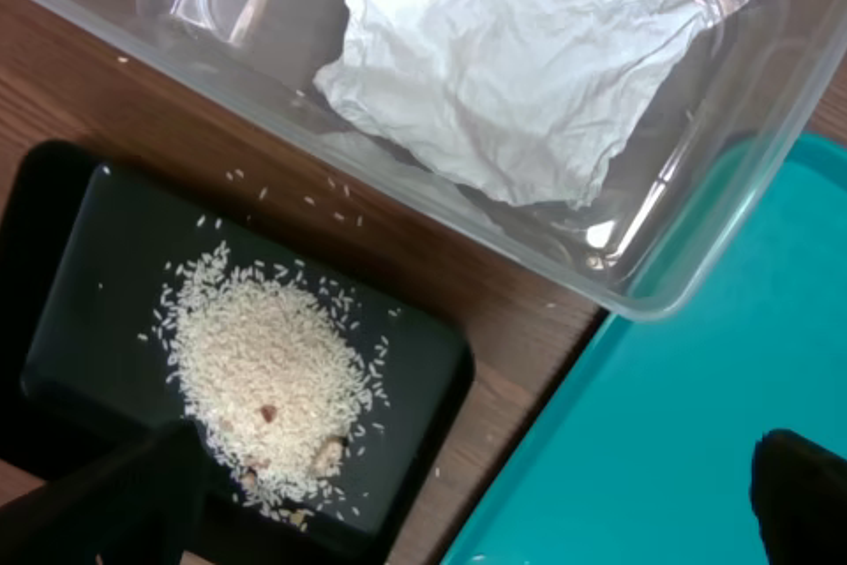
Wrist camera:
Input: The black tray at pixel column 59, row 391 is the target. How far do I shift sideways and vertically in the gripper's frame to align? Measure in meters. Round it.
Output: left by 0.27 meters / down by 0.17 meters
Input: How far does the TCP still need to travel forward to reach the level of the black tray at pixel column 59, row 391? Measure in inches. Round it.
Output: 8 inches
